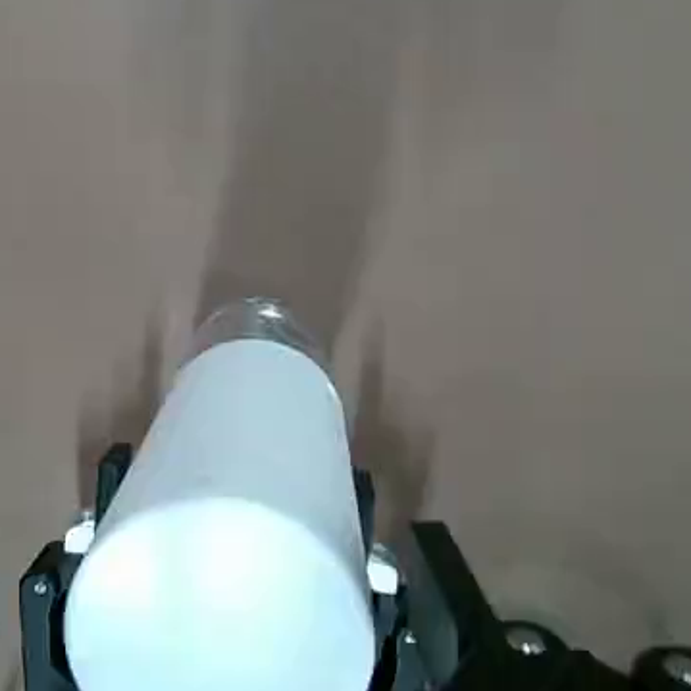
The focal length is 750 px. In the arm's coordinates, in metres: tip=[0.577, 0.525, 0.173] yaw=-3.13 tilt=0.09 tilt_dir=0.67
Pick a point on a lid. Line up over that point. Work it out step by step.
Lid: at (224, 572)
Where the gripper would land: (204, 529)
Gap right in the image ≈ 0.006 m
Gap up in the image ≈ 0.004 m
Image right, in the arm's axes = (cos(yaw), sin(yaw)) = (cos(-3.13), sin(-3.13)) = (-1.000, -0.012)
Image up, in the arm's axes = (-sin(yaw), cos(yaw)) = (0.012, -1.000)
Move = gap right · image right + gap up · image up = 0.006 · (-1.000, -0.012) + 0.004 · (0.012, -1.000) = (-0.006, -0.004) m
New position = tip + move = (0.577, 0.525) + (-0.006, -0.004) = (0.571, 0.521) m
Length of the move = √((-0.006)² + (-0.004)²) = 0.007 m
Lined up before the move (within 0.02 m)? 0.007 < 0.02, so yes
